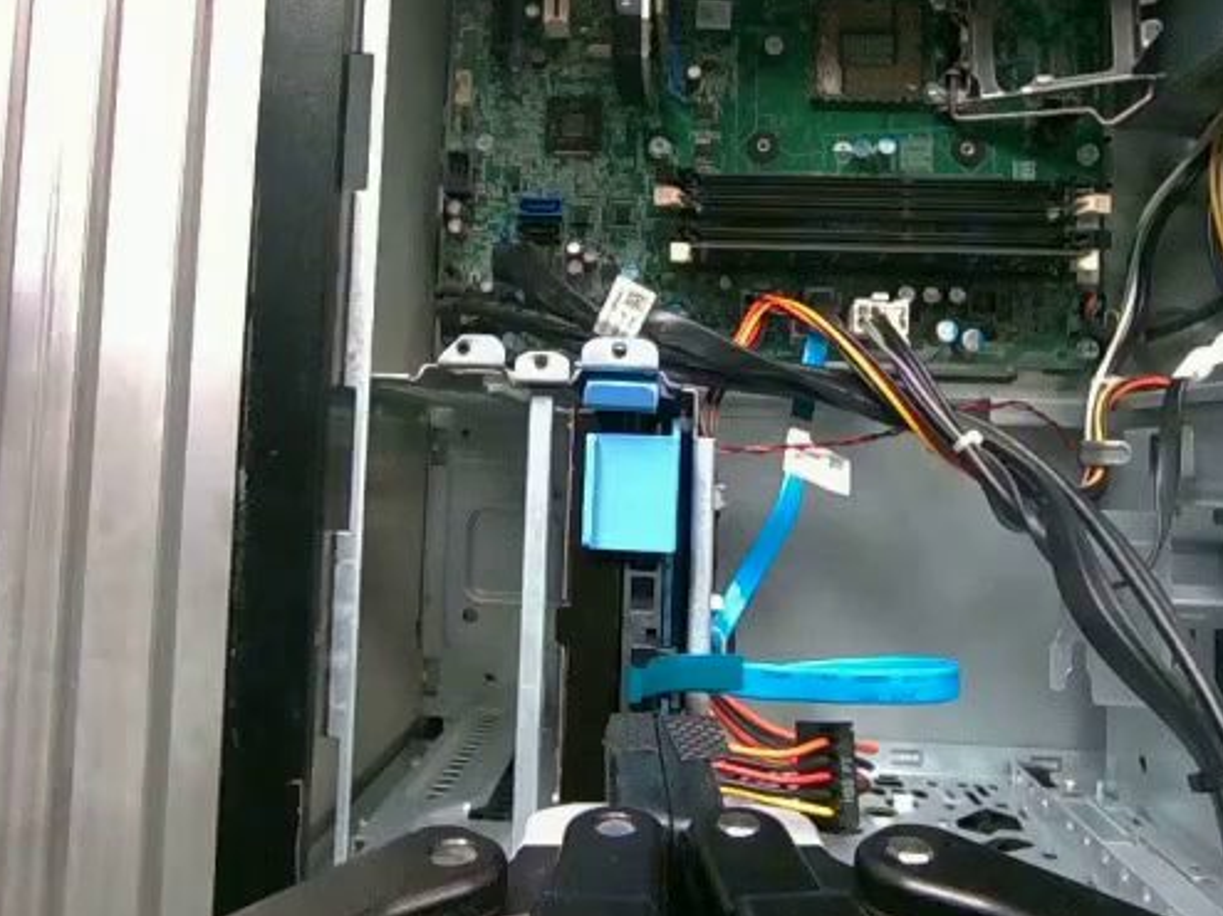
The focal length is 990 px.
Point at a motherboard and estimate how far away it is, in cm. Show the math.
Position in the image: (803, 35)
Endpoints: (454, 41), (1151, 84)
Size in pixels = √((1151 - 454)² + (84 - 41)²) = 698 px
Actual size ≈ 25.1 cm
Distance from the camera = focal length · actual size / size in pixels = 990 · 25.1 / 698 = 35.6 cm
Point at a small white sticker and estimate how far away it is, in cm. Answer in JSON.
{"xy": [825, 469], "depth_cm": 31.5}
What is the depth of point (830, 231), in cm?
35.4
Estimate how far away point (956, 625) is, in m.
0.367
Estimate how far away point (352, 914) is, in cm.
9.5
